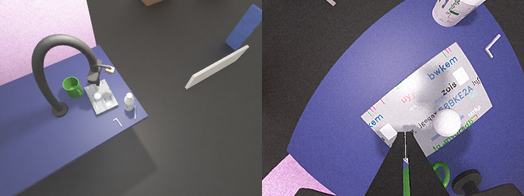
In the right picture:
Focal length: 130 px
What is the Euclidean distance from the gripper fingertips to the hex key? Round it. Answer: Roughly 9in
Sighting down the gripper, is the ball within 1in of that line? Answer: No
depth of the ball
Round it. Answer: Roughly 7in
